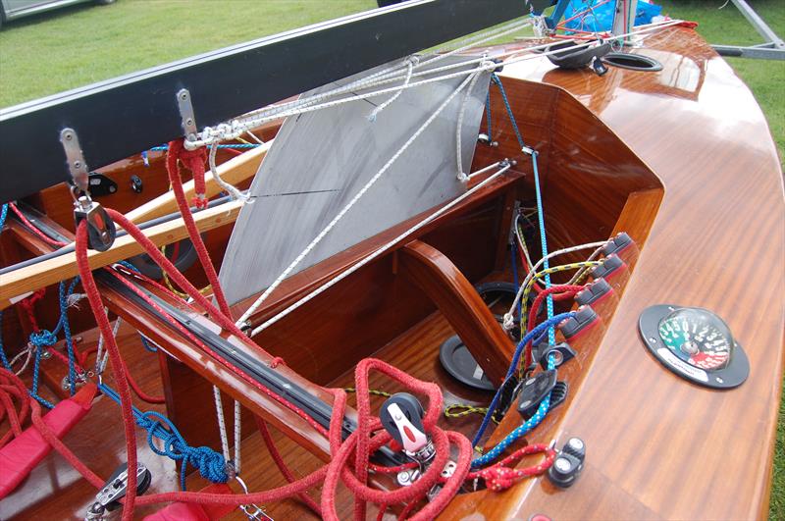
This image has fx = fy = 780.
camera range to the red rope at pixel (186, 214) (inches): 37.9
